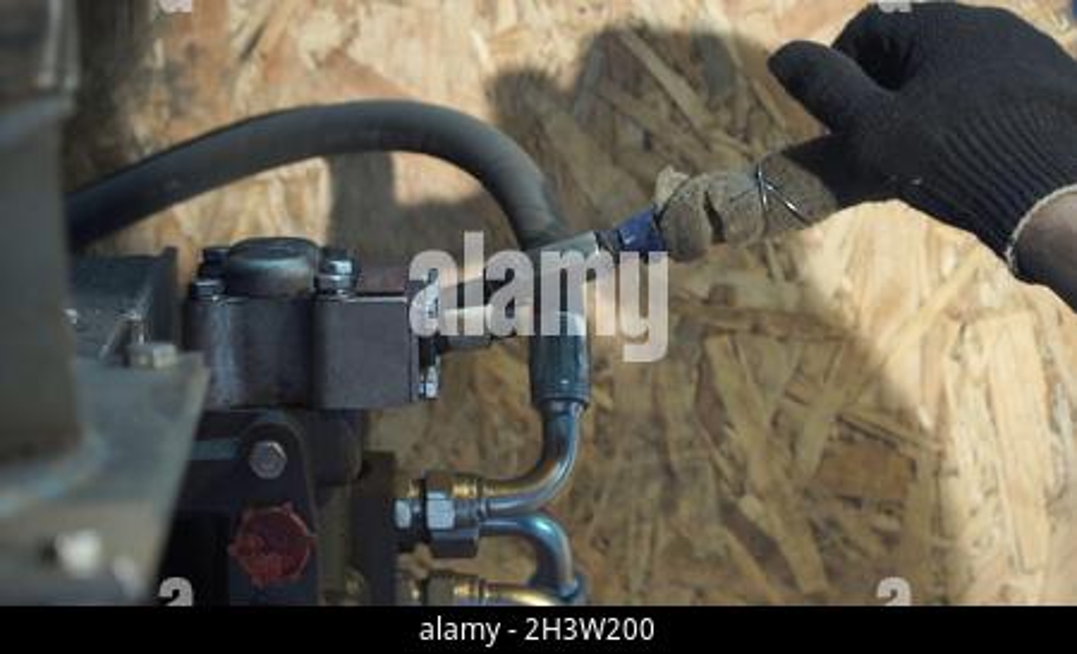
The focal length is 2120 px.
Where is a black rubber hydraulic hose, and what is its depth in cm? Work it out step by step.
Location: (307, 144)
Edges: (68, 197), (522, 154)
Apparent size = √((522 − 68)² + (197 − 154)²) = 456 px
True size ≈ 21.9 cm
Depth = focal length × true size ÷ apparent size = 2120 × 21.9 ÷ 456 = 101.8 cm
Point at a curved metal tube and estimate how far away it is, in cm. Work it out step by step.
Location: (542, 470)
Edges: (489, 518), (582, 406)
Apparent size = √((582 − 489)² + (518 − 406)²) = 146 px
True size ≈ 6.4 cm
Depth = focal length × true size ÷ apparent size = 2120 × 6.4 ÷ 146 = 92.9 cm
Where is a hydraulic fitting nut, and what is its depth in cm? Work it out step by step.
Location: (448, 518)
Edges: (436, 473), (458, 556)
Apparent size = √((458 − 436)² + (556 − 473)²) = 86 px
True size ≈ 3.8 cm
Depth = focal length × true size ÷ apparent size = 2120 × 3.8 ÷ 86 = 93.7 cm
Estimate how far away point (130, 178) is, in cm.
101.6
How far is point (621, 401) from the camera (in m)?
1.111
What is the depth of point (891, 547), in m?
1.122
